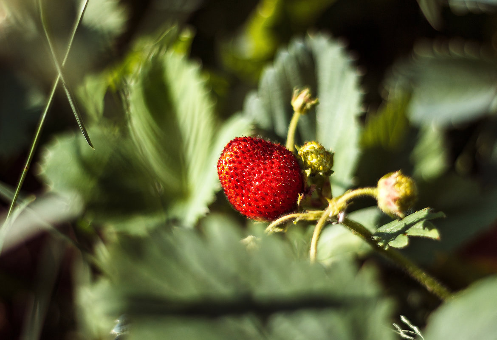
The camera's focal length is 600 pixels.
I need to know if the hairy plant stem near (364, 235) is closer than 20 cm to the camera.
Yep.
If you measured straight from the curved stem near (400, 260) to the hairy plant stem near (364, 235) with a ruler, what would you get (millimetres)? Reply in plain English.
The curved stem near (400, 260) and the hairy plant stem near (364, 235) sit about 12 mm from each other.
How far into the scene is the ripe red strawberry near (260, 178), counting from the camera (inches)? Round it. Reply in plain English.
The ripe red strawberry near (260, 178) is at a depth of 4 in.
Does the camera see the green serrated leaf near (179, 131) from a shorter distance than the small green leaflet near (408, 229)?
Nope.
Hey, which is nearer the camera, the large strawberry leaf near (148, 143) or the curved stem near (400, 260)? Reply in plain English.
Checking the large strawberry leaf near (148, 143) against the curved stem near (400, 260), the one with less depth is the curved stem.
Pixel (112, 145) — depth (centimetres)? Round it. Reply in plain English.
The distance from the camera to pixel (112, 145) is 15 cm.
